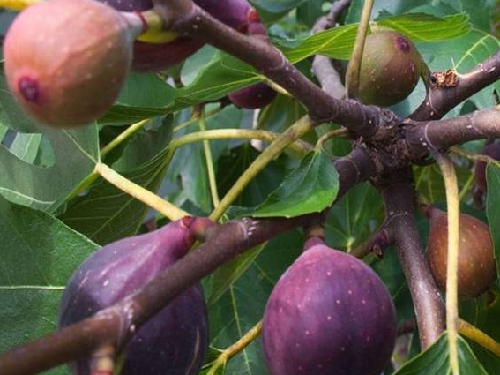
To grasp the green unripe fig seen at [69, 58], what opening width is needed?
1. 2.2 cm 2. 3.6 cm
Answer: 2. 3.6 cm
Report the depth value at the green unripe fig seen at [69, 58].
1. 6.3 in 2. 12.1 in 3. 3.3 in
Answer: 2. 12.1 in
